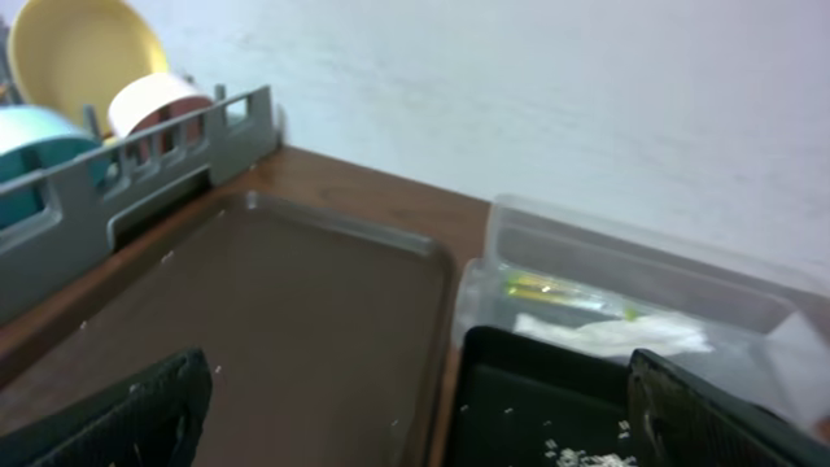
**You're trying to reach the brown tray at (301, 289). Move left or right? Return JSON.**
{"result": "left"}

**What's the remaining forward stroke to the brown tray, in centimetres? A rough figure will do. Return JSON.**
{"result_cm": 28}

